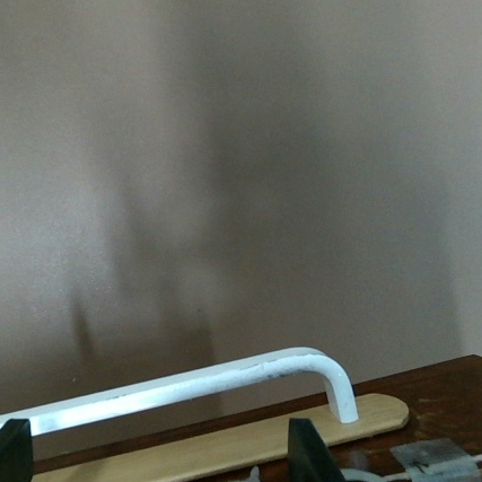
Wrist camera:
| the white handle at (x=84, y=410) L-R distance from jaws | Left 28 mm |
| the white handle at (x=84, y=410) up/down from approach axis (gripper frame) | Up 9 mm |
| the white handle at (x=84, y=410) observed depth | 162 mm |
